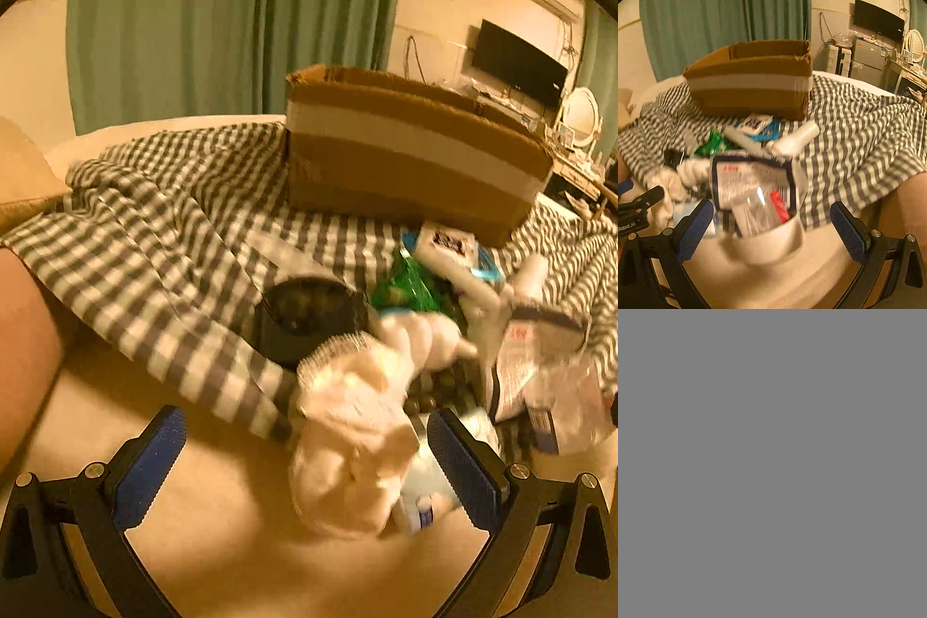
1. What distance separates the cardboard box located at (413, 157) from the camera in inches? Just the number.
9.0
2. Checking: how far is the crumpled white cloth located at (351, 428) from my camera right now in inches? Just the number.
4.4
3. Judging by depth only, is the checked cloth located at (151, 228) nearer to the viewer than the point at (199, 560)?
no
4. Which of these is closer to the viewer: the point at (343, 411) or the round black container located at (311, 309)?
point at (343, 411)
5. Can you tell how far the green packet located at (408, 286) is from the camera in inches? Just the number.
8.0
